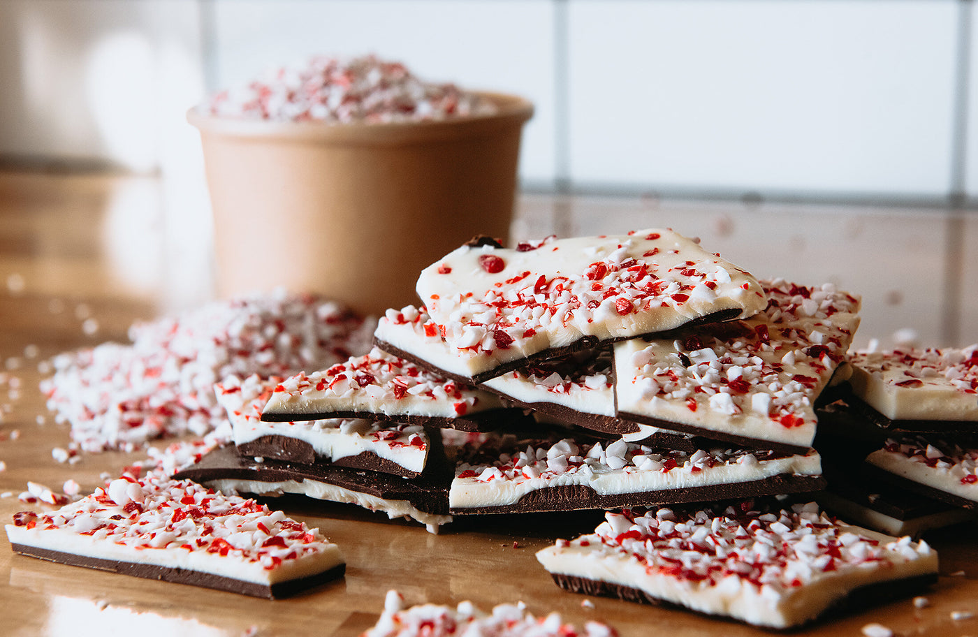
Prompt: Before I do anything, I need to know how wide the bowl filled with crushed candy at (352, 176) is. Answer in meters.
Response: Around 0.105 meters.

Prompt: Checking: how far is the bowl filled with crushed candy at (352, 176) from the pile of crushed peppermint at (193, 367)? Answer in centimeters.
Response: Around 8.6 centimeters.

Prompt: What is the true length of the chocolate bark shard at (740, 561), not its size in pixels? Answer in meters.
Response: Around 0.086 meters.

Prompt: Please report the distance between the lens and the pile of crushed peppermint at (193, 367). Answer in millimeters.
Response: Around 470 millimeters.

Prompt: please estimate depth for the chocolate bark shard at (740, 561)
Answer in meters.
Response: Around 0.322 meters.

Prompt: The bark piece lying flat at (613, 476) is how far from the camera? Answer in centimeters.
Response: Around 34.1 centimeters.

